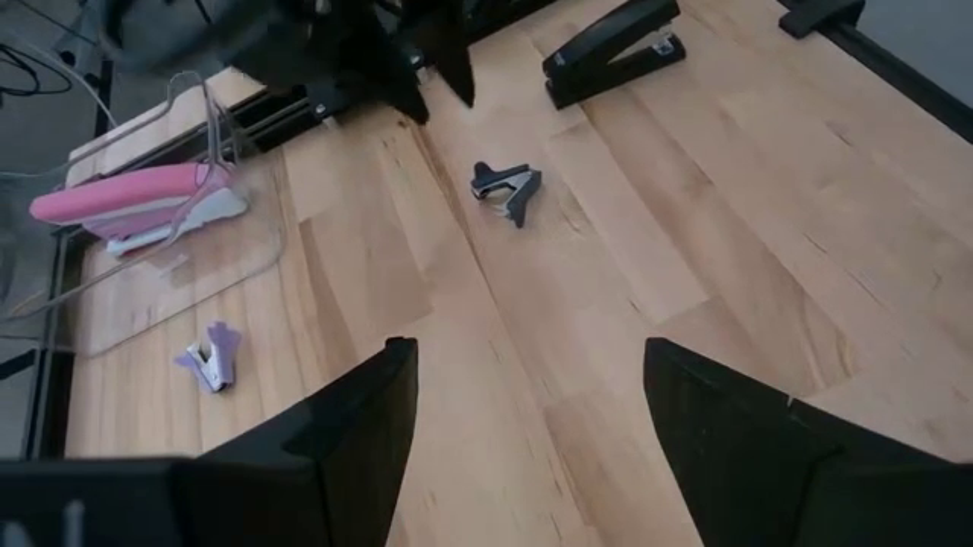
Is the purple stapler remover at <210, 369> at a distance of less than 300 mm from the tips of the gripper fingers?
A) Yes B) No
B) No
